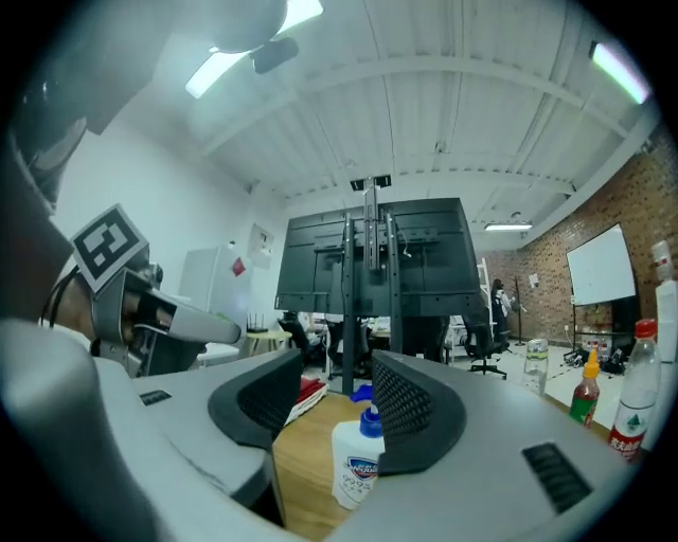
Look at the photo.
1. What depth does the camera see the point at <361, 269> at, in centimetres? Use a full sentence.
The camera sees the point at <361, 269> at a depth of 90.4 centimetres.
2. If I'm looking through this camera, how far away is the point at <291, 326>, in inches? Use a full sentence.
The distance between the lens and the point at <291, 326> is 91.6 inches.
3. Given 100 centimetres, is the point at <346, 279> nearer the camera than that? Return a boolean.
true
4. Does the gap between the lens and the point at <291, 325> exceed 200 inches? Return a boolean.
false
